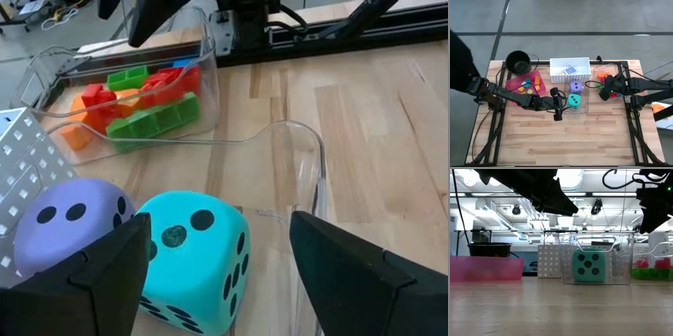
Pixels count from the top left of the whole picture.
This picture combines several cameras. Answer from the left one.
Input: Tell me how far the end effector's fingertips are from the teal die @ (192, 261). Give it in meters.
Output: 0.09
